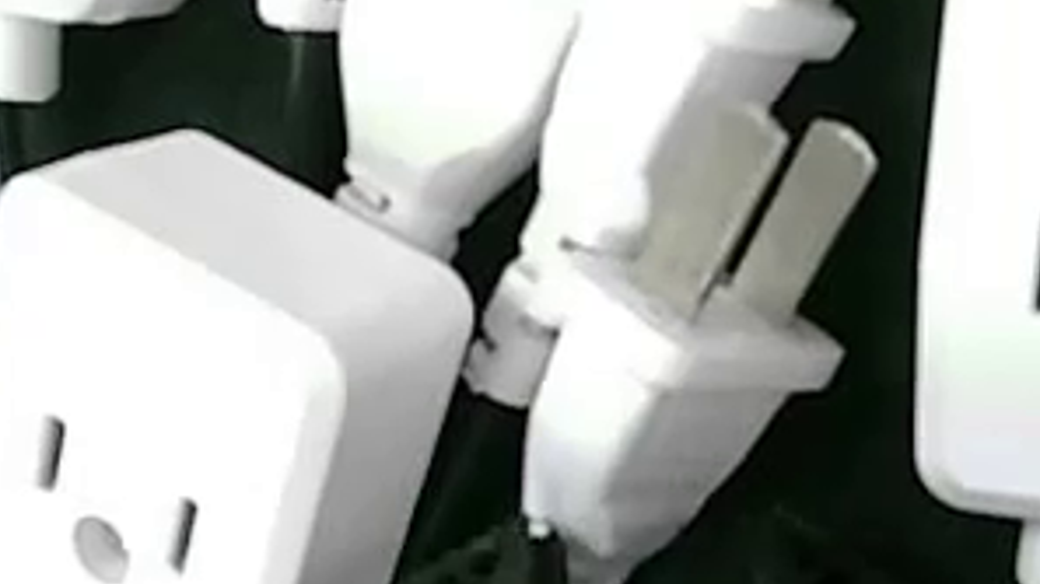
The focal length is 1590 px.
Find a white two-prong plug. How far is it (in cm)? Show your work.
Position in the image: (677, 361)
Opposite edges: (541, 527), (856, 138)
Apparent size = sqrt((856 - 541)**2 + (527 - 138)**2) = 501 px
Real size ~ 3.7 cm
Distance from the camera = focal length * real size / apparent size = 1590 * 3.7 / 501 = 11.7 cm
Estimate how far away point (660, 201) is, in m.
0.11
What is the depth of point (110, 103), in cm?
13.4
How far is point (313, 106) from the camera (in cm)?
12.6
